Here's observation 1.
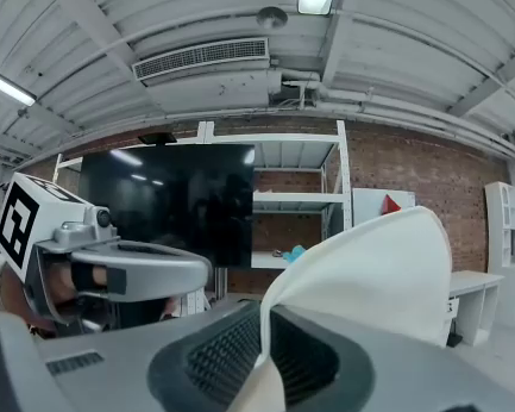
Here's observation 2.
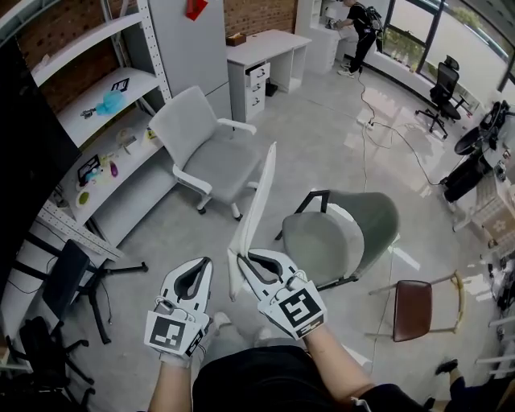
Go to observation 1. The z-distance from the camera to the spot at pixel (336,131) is 1.84 m.
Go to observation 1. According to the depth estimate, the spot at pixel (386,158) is 1.74 m from the camera.
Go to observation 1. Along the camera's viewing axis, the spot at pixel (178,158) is 1.00 m out.
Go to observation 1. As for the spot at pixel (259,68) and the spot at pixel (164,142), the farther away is the spot at pixel (259,68).
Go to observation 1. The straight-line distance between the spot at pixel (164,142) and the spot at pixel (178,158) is 0.24 m.
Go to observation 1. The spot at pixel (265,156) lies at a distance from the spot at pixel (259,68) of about 0.80 m.
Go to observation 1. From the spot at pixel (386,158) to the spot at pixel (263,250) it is 1.72 m.
